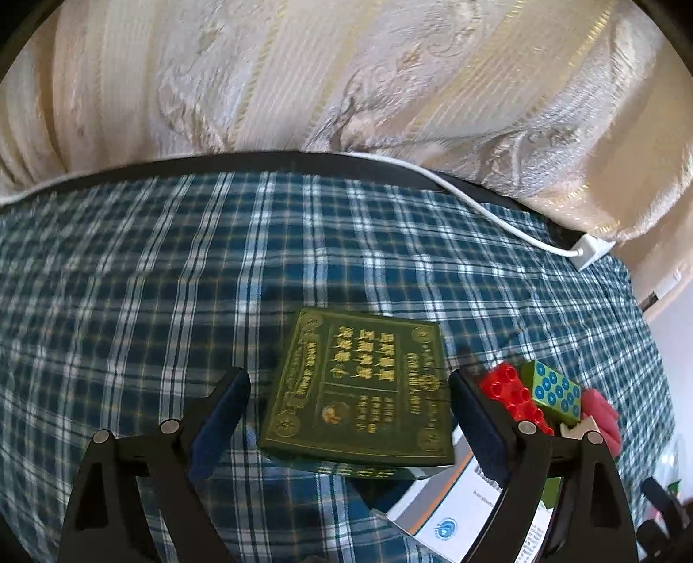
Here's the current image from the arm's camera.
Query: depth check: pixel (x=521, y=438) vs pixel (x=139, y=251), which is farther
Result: pixel (x=139, y=251)
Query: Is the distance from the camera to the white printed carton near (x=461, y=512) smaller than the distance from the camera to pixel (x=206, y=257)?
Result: yes
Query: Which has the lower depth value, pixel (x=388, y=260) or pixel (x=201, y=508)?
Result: pixel (x=201, y=508)
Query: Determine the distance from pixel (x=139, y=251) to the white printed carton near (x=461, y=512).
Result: 9.2 in
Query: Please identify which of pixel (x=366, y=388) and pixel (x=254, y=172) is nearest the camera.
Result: pixel (x=366, y=388)
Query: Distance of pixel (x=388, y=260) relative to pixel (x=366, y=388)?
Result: 4.2 in
